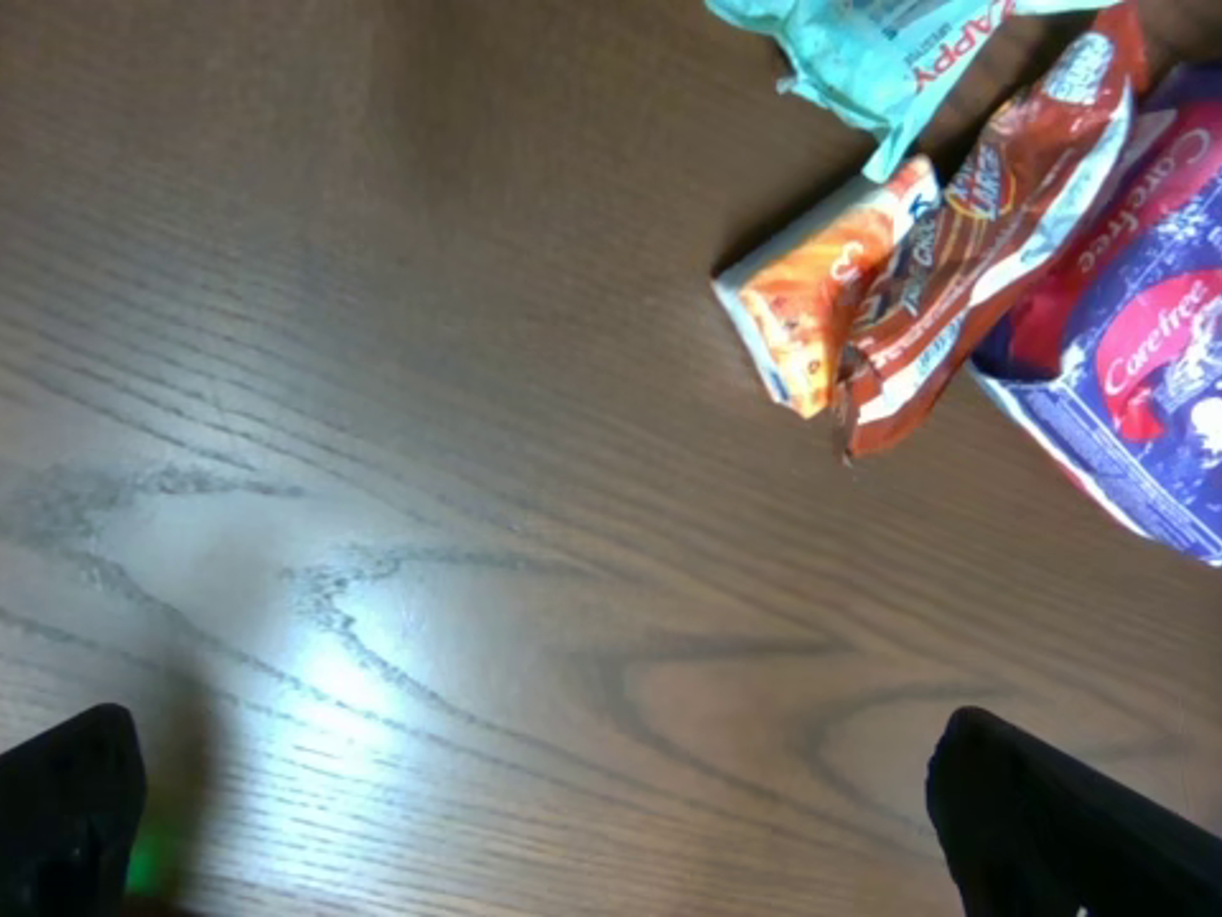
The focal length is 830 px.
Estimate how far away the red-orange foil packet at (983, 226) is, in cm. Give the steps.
True size ≈ 3.6 cm
Opposite edges: (945, 199), (1043, 268)
Size in pixels = √((1043 − 945)² + (268 − 199)²) = 120 px
Distance = focal length × true size / size in pixels = 830 × 3.6 / 120 = 24.9 cm
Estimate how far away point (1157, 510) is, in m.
0.280
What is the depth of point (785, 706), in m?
0.340
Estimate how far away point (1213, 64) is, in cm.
26.7
